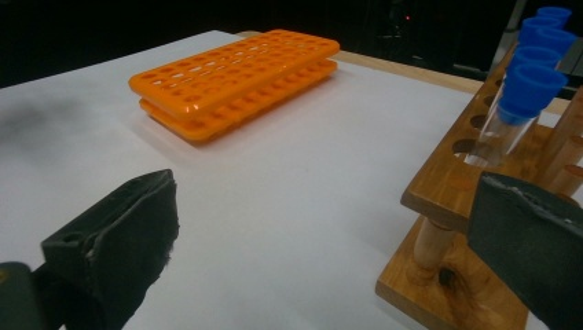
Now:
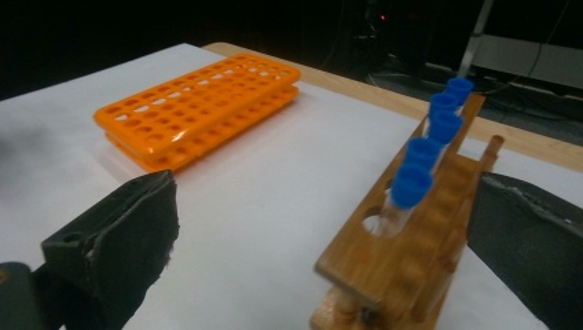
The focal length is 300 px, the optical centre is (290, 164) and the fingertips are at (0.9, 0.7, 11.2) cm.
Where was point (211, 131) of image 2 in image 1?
[247, 99]
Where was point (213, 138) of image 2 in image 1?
[251, 105]
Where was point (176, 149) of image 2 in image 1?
[213, 114]
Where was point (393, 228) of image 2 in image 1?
[498, 155]
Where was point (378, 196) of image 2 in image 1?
[464, 130]
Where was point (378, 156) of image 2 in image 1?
[431, 125]
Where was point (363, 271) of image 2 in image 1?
[467, 199]
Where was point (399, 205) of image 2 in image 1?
[515, 116]
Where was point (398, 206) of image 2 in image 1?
[509, 120]
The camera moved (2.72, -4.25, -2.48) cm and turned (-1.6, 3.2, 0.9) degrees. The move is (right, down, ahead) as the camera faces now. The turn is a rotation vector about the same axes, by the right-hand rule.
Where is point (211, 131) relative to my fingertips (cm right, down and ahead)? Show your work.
Match in image 1: (247, 99)
Lens distortion: small
Corrected for the turn = (247, 99) rotated by (1.6, -3.2, -0.9) degrees = (228, 90)
Disparity in y = 90 − 131 = -41 px
Pixels from centre = 90 − 164 = -74 px
Depth = (focal length × move down − pixels from centre × move ahead) ÷ disparity = (300 × (-4.25) − (-74) × (-2.48)) ÷ (-41) = (-1275 − 183.52) ÷ (-41) = -1458.52 ÷ (-41) = 35.6 cm
Right of the camera ≈ -9.5 cm
Down from the camera ≈ -4.0 cm
Offset = (right, down, depth) − fingertips = (-9.5, -4.0, 35.6) − (0.9, 0.7, 11.2) = (-10.4, -4.7, 24.4) cm
Between the fingers? no
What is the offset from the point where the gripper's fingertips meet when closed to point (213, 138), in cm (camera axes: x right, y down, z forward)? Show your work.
Match in image 1: (251, 105)
Lens distortion: small
Corrected for the turn = (251, 105) rotated by (1.6, -3.2, -0.9) degrees = (233, 96)
Disparity in y = 96 − 138 = -42 px
Pixels from centre = 96 − 164 = -68 px
Depth = (focal length × move down − pixels from centre × move ahead) ÷ disparity = (300 × (-4.25) − (-68) × (-2.48)) ÷ (-42) = (-1275 − 168.64) ÷ (-42) = -1443.64 ÷ (-42) = 34.4 cm
Right of the camera = (x − centre x) × depth ÷ focal length = (213 − 290) × 34.4 ÷ 300 = -8.8 cm
Down from the camera = (y − centre y) × depth ÷ focal length = (138 − 164) × 34.4 ÷ 300 = -3.0 cm
Offset = (right, down, depth) − fingertips = (-8.8, -3.0, 34.4) − (0.9, 0.7, 11.2) = (-9.7, -3.7, 23.2) cm
Between the fingers? no
